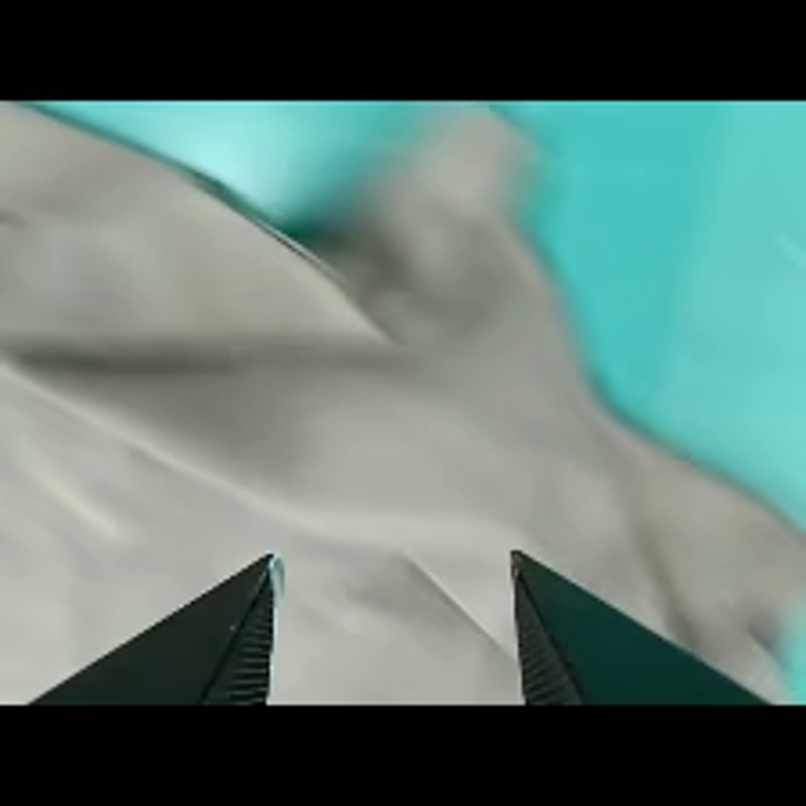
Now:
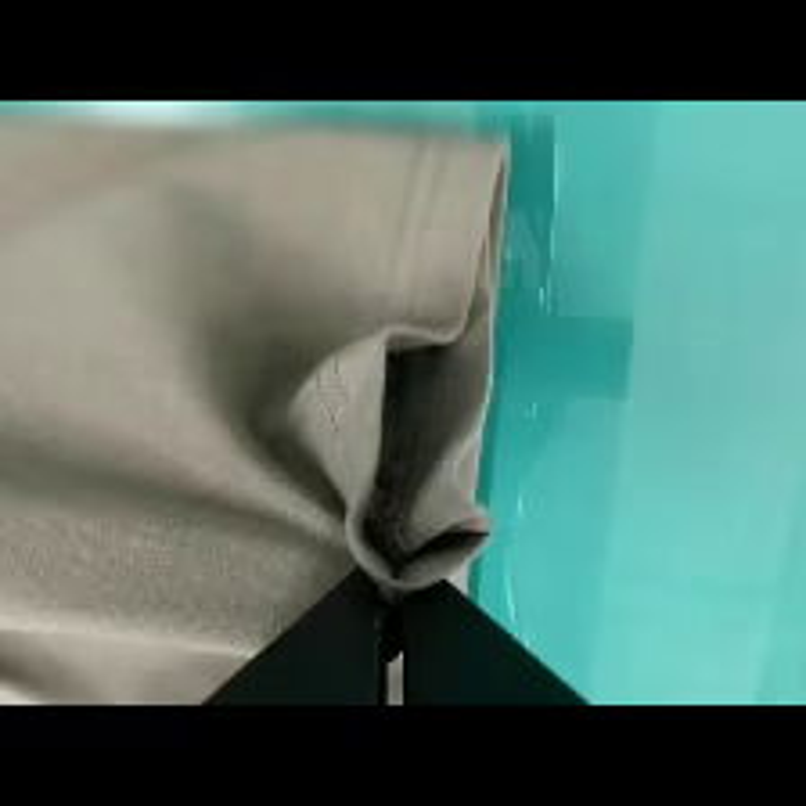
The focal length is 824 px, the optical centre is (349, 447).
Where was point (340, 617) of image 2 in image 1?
on the gripper
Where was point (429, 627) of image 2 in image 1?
on the gripper
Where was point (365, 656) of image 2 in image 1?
on the gripper
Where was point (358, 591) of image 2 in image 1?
on the gripper
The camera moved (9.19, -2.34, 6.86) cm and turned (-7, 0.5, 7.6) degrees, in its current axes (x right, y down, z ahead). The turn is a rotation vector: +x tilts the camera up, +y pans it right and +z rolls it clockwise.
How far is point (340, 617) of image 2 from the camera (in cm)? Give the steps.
Same point in image 1: it moves with the camera, so can't triangulate
Estimated depth ≈ 13.4 cm
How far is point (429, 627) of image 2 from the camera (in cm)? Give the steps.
Same point in image 1: it moves with the camera, so can't triangulate
Estimated depth ≈ 13.0 cm
